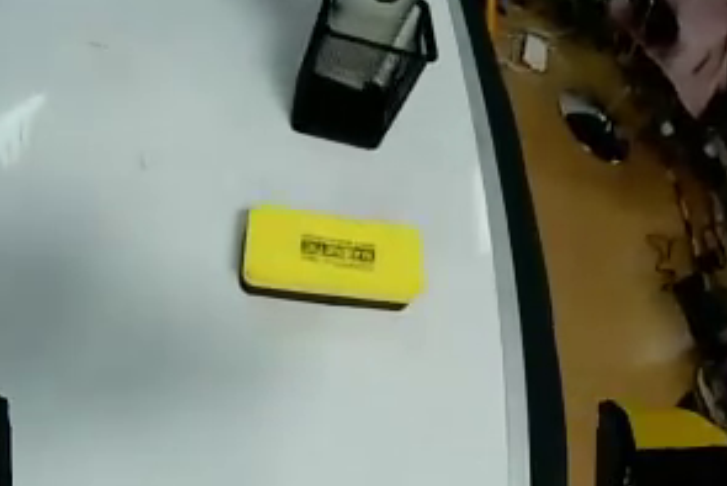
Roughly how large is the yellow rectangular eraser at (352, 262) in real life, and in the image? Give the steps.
True size ~ 10.8 cm
Endpoints: (246, 247), (421, 272)
Size in pixels = sqrt((421 - 246)**2 + (272 - 247)**2) = 177 px
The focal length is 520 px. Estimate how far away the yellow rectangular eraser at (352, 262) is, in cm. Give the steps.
Depth = focal length * true size / size in pixels = 520 * 10.8 / 177 = 31.7 cm
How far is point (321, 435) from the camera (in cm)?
26.4
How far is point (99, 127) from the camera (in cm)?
34.7
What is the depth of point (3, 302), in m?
0.26
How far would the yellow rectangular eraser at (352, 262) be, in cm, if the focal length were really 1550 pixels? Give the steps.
Depth = focal length * true size / size in pixels = 1550 * 10.8 / 177 = 94.6 cm
